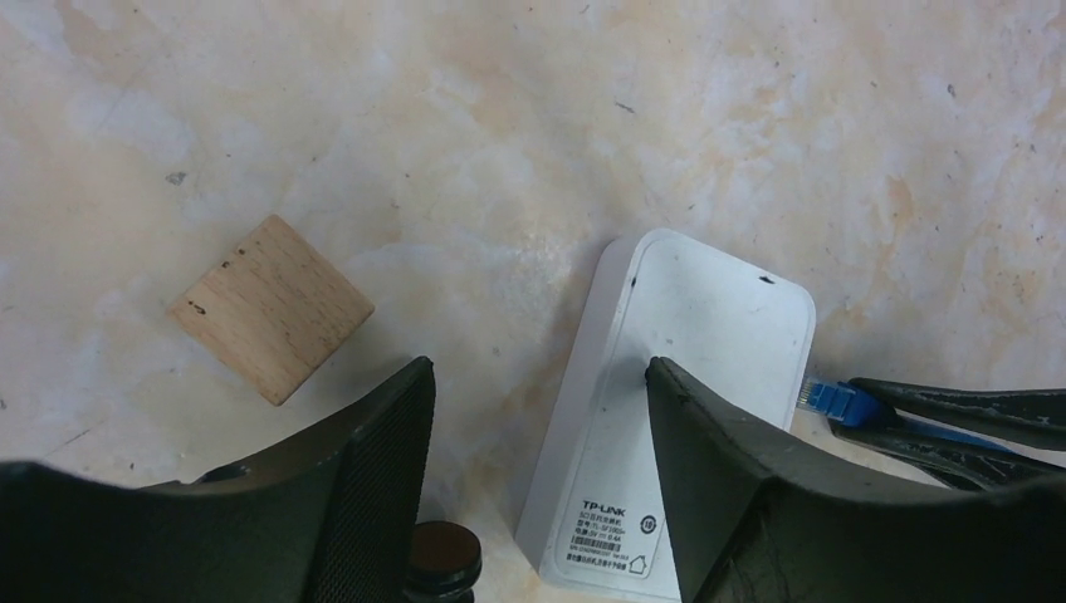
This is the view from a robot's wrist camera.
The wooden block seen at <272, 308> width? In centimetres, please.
Around 2.9 cm across.
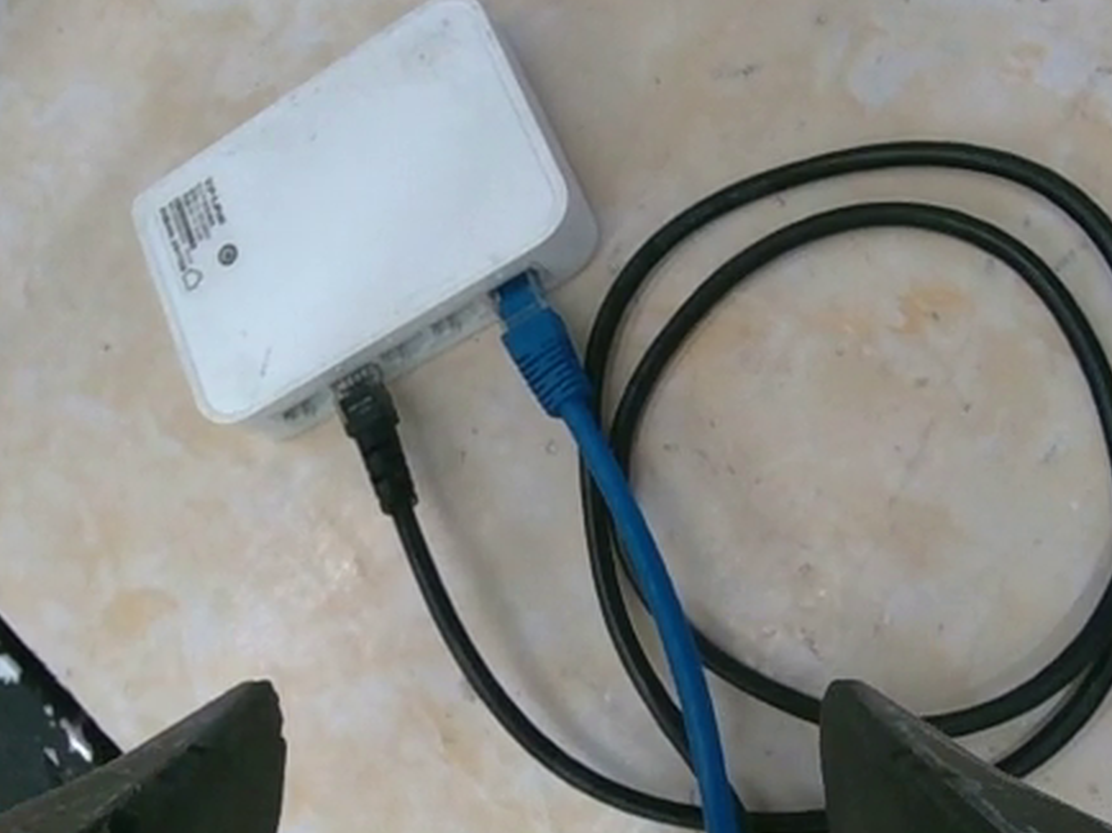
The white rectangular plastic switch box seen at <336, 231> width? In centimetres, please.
Around 7.2 cm across.
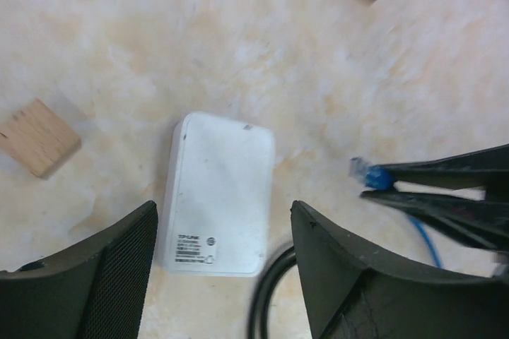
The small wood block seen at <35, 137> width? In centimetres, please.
Around 3.1 cm across.
